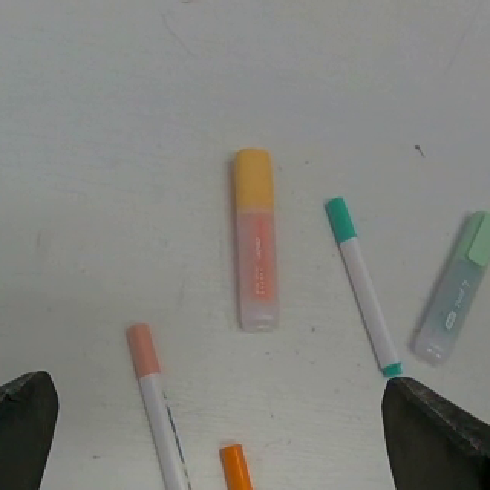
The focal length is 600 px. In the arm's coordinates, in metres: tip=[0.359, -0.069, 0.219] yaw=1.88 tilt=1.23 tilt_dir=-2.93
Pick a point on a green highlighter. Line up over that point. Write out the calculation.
Green highlighter: at (480, 239)
Spot straight below the gripper: (139, 467)
Offset right in the picture ~ 0.217 m
Offset up in the picture ~ 0.154 m
Picture right, in the arm's axes = (cos(yaw), sin(yaw)) = (cos(1.88), sin(1.88)) = (-0.304, 0.953)
Picture up, in the arm's axes = (-sin(yaw), cos(yaw)) = (-0.953, -0.304)
Move = offset right * picture right + offset up * picture up = 0.217 * (-0.304, 0.953) + 0.154 * (-0.953, -0.304) = (-0.213, 0.160) m
Target = tip + move = (0.359, -0.069) + (-0.213, 0.160) = (0.146, 0.091) m
Length of the move = sqrt((-0.213)**2 + 0.160**2) = 0.266 m
Lined up before moving (within 0.02 m)? 0.266 >= 0.02, so no
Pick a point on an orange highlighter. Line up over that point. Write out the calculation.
Orange highlighter: at (251, 170)
Spot straight below the gripper: (139, 467)
Offset right in the picture ~ 0.057 m
Offset up in the picture ~ 0.183 m
Picture right, in the arm's axes = (cos(yaw), sin(yaw)) = (cos(1.88), sin(1.88)) = (-0.304, 0.953)
Picture up, in the arm's axes = (-sin(yaw), cos(yaw)) = (-0.953, -0.304)
Move = offset right * picture right + offset up * picture up = 0.057 * (-0.304, 0.953) + 0.183 * (-0.953, -0.304) = (-0.192, -0.001) m
Target = tip + move = (0.359, -0.069) + (-0.192, -0.001) = (0.167, -0.070) m
Length of the move = sqrt((-0.192)**2 + (-0.001)**2) = 0.192 m
Lined up before moving (within 0.02 m)? 0.192 >= 0.02, so no
